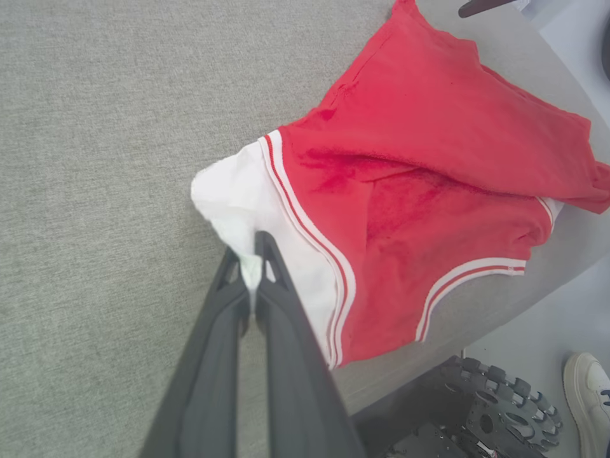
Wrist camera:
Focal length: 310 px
Input: How much distance lies between the spot at (111,180) and the point at (501,407), point to point? In cm, please. Tell me briefly.
Output: 59 cm
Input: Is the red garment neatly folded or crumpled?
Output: It is crumpled and partly bunched over itself.
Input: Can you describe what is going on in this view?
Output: A dark gripper is pinching the white edge of a red garment with white and red striped trim, which lies crumpled on a grey fabric-like surface. Beyond the edge of that surface there is a pale floor, a black knobbly mechanical part and part of a white shoe.
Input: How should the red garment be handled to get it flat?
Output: Grip an edge, lift gently, then spread it out.
